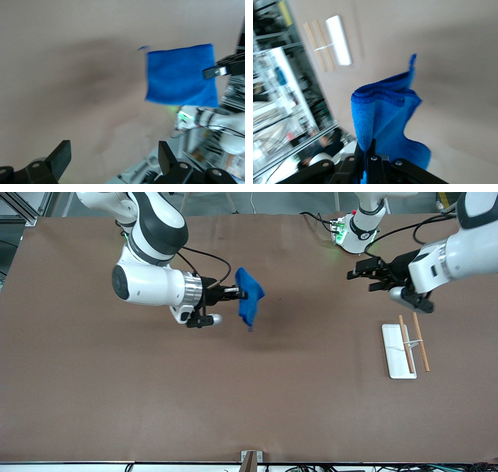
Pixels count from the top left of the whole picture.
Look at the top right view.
depth at the rack near x=323, y=38 (cm): 90.6
depth at point x=321, y=72 (cm): 116.8
nearer the camera, the towel near x=385, y=115 or point x=377, y=22: towel near x=385, y=115
point x=391, y=96 depth (from camera) (cm): 14.7
point x=469, y=122 depth (cm): 45.8
